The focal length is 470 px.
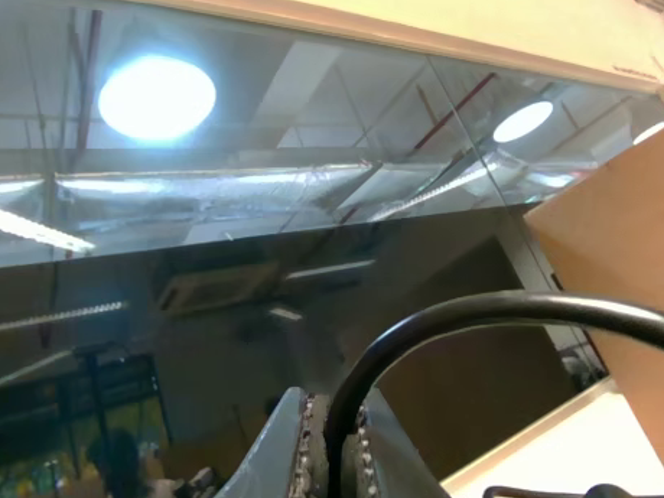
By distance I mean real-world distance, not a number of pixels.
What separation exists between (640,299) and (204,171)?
1844 millimetres

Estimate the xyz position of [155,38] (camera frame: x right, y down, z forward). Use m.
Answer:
(-0.593, -0.707, 1.563)

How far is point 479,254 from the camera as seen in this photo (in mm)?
1225

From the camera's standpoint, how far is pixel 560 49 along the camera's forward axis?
6.361 ft

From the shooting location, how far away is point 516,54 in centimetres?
174.6

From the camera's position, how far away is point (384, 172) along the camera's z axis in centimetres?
298.6

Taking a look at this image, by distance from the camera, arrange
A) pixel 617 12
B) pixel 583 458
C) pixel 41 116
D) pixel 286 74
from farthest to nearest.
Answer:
pixel 617 12 → pixel 286 74 → pixel 41 116 → pixel 583 458

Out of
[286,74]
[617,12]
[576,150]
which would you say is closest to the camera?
[286,74]

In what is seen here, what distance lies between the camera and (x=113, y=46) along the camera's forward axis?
1559 millimetres

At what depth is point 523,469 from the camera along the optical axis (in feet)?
2.457

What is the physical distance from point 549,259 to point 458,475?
0.537 meters

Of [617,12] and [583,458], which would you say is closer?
[583,458]

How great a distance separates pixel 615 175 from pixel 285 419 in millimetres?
1002

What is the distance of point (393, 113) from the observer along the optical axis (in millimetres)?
2505

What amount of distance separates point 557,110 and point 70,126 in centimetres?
294.9

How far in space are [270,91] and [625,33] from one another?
76.56 inches

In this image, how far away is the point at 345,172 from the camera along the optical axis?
112.54 inches

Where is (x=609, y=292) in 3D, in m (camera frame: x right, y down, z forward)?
(0.556, 0.087, 0.928)

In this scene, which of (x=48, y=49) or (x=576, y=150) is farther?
(x=576, y=150)

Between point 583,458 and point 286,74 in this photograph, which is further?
point 286,74

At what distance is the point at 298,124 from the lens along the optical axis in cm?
228.4

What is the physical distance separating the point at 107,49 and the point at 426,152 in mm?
2021

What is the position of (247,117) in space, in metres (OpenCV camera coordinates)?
(-0.375, -0.583, 2.082)
